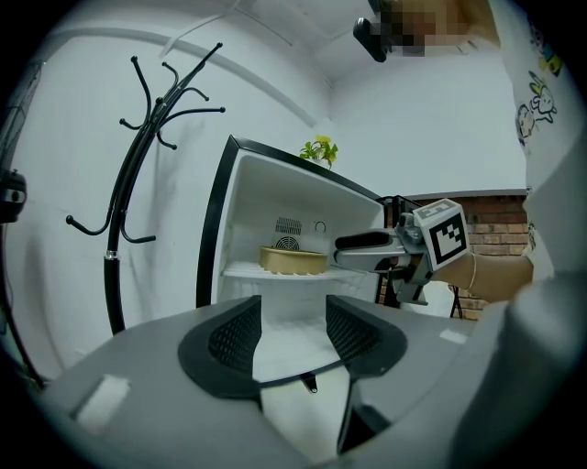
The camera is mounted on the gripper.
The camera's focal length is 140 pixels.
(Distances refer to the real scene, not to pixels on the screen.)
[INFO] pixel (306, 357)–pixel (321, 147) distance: 55.3 centimetres
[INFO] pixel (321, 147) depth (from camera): 34.9 centimetres
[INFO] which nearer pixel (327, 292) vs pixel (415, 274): pixel (415, 274)
